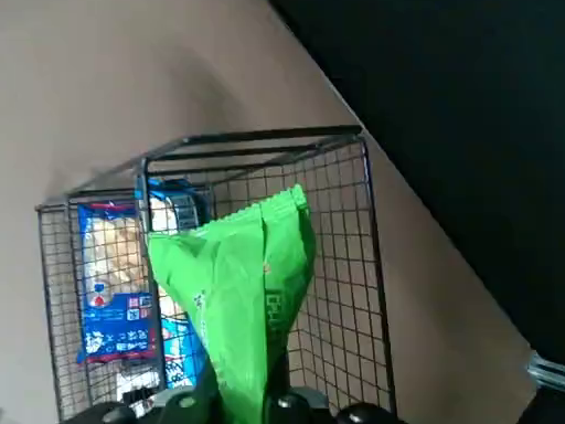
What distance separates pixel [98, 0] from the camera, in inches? Around 22.3 inches.
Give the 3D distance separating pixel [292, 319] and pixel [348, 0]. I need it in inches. Somewhere around 21.3 inches.
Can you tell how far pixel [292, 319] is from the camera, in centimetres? Looks like 13.4 centimetres.
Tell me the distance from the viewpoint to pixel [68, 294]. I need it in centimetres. Roughly 53.3 centimetres.
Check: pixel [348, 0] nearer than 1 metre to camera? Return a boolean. true
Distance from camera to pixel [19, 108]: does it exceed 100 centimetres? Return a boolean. false
